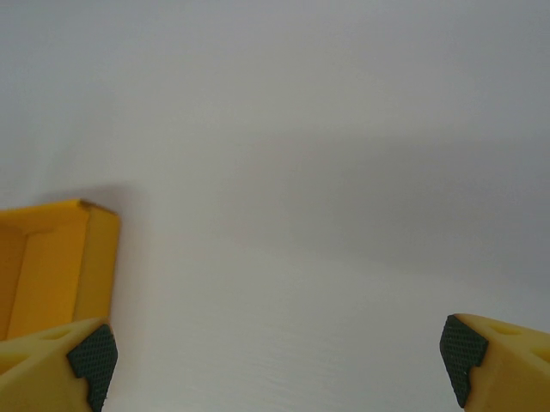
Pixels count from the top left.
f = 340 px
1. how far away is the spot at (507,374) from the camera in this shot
Roughly 6.9cm.
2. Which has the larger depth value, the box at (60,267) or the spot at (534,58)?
The box at (60,267).
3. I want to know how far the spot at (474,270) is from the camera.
Roughly 20.6cm.
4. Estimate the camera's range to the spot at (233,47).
Roughly 31.2cm.
